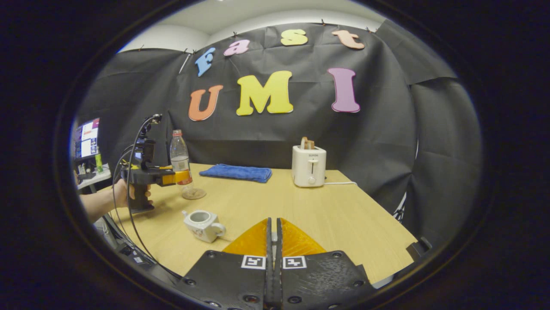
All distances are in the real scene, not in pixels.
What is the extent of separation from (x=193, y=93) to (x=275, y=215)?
1.157 m

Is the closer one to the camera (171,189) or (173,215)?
(173,215)

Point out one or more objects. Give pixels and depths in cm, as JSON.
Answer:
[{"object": "white teapot", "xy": [203, 224], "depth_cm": 18.7}, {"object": "coaster", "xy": [194, 193], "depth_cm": 41.0}, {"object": "bottle", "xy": [180, 159], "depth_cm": 31.1}, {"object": "blue cloth", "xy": [236, 172], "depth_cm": 64.7}]

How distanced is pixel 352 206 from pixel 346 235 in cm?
14.8

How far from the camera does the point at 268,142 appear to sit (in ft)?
2.510

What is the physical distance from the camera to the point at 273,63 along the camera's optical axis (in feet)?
2.236

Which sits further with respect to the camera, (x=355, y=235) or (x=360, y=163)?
(x=360, y=163)

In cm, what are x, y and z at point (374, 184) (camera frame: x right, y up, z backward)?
(53.6, -16.3, -61.1)

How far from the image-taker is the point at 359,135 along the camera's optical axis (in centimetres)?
62.1

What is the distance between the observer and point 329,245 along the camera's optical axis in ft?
0.654

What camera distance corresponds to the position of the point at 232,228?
25.9 centimetres

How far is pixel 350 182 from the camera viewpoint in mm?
538

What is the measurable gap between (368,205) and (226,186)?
528 mm

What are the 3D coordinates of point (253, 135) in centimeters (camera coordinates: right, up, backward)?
(-14.0, 15.3, -78.4)

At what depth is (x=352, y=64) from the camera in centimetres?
51.2

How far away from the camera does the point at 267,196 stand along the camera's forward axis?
44.7cm

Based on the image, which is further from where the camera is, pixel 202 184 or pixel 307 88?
pixel 307 88

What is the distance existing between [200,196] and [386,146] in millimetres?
882
